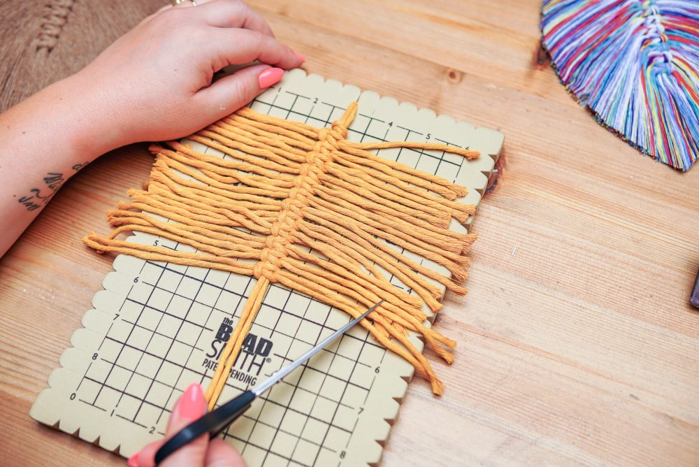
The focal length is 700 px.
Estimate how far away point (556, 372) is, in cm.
41.1
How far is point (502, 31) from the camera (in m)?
0.494
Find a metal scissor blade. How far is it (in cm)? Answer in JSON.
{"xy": [310, 354], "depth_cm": 38.9}
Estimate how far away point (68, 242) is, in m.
0.441
